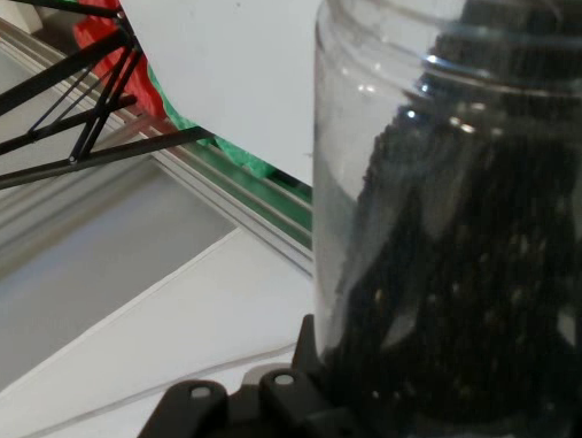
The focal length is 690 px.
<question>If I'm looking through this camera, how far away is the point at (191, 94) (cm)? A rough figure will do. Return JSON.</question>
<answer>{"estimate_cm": 71}</answer>
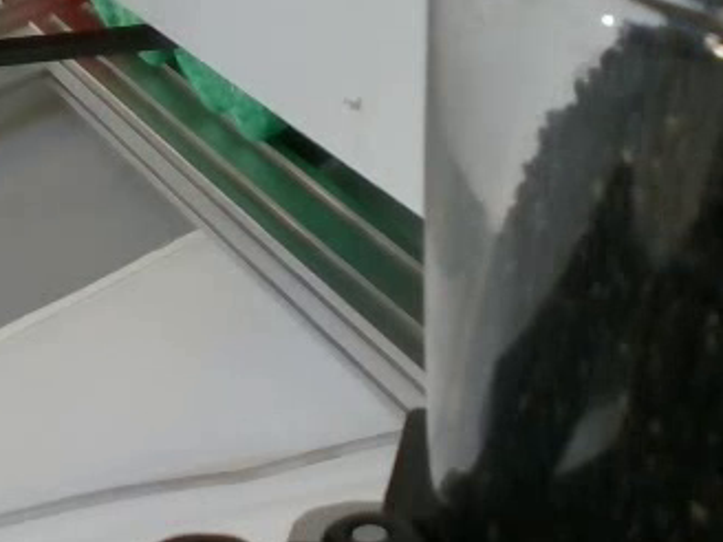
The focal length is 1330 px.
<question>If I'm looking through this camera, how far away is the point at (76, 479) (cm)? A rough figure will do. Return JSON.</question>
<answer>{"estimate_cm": 76}</answer>
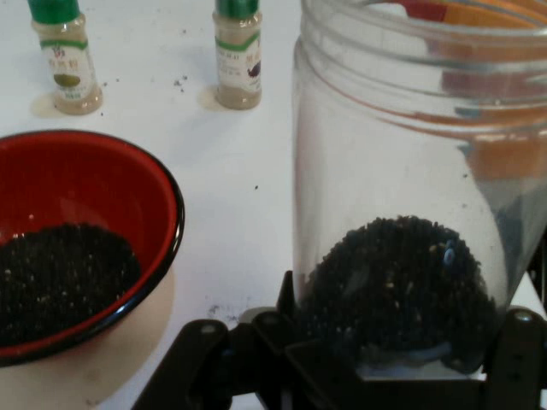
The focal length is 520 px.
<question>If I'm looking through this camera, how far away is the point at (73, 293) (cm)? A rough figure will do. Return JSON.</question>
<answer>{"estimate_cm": 30}</answer>
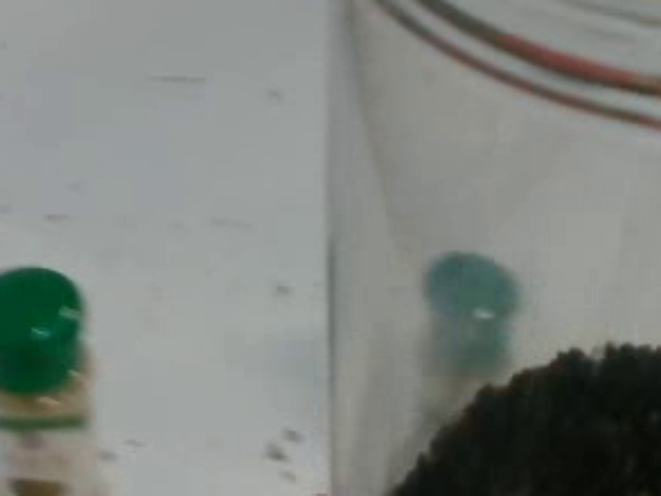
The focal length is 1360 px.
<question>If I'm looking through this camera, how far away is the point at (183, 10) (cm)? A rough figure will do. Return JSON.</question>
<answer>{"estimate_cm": 76}</answer>
